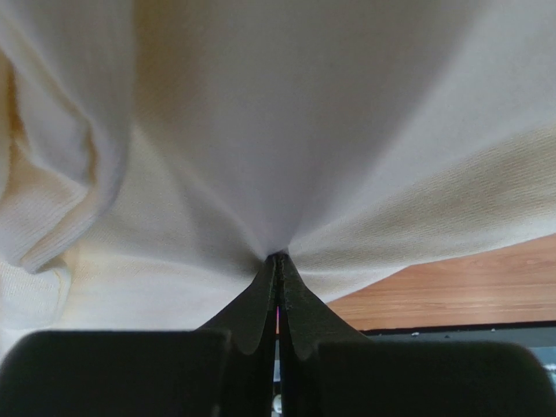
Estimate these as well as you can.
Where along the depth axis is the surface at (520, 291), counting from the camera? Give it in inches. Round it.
9 in
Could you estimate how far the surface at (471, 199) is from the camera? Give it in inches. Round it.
5 in
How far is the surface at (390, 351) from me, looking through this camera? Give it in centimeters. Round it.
3 cm
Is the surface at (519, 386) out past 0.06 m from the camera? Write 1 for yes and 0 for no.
0
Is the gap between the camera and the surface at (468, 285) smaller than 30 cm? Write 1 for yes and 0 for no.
1
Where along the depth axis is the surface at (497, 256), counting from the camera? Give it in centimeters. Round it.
16 cm
